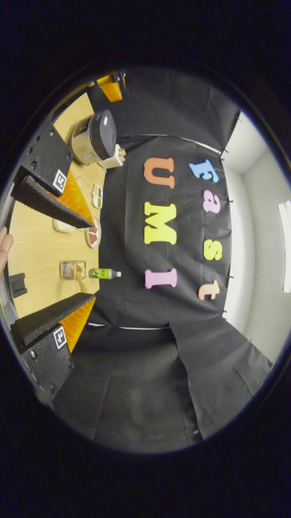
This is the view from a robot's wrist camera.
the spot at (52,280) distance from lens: 35 centimeters
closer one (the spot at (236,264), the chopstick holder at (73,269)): the chopstick holder at (73,269)
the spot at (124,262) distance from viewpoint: 105 centimeters
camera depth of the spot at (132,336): 90 centimeters
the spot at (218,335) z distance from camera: 74 centimeters
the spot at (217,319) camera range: 99 centimeters
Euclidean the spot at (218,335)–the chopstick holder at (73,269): 119 centimeters
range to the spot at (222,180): 89 centimeters
